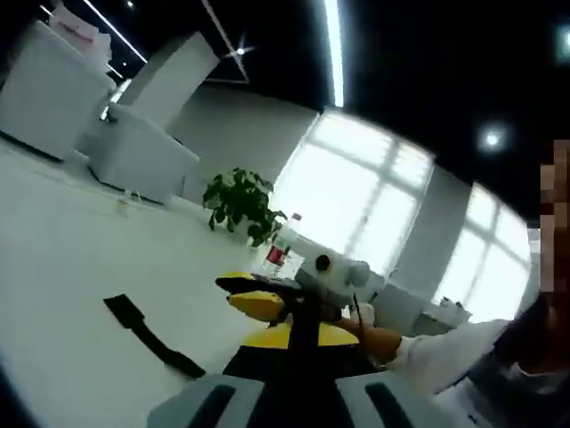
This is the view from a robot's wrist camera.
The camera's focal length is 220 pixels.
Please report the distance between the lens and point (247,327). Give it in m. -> 0.31 meters
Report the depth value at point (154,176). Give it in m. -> 0.68 meters
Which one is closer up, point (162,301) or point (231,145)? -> point (162,301)
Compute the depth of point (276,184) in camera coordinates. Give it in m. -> 2.88 meters
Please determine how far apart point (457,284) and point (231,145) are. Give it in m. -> 3.88 meters
